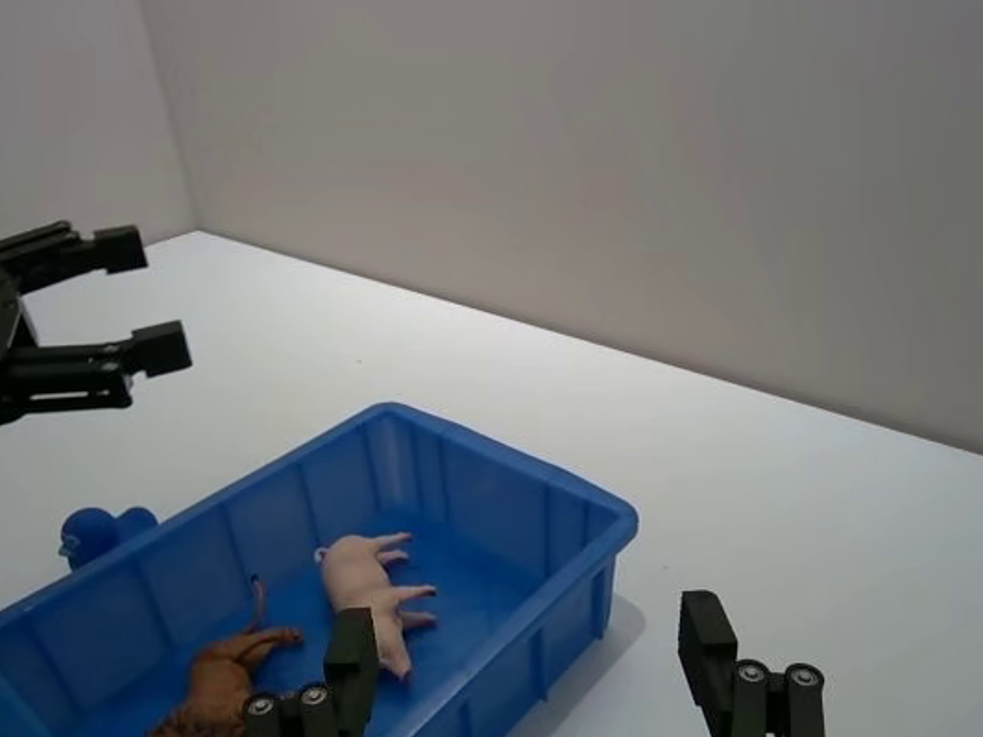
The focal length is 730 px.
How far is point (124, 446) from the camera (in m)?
0.530
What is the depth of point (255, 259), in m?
0.832
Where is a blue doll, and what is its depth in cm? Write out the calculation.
Pixel: (93, 534)
Edge pixels: (60, 549), (135, 506)
Apparent span = sqrt((135 - 60)^2 + (549 - 506)^2) = 86 px
Physical span ≈ 4.7 cm
Distance from the camera = focal length * physical span / apparent span = 730 * 4.7 / 86 = 39.9 cm
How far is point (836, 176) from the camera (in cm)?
46.9
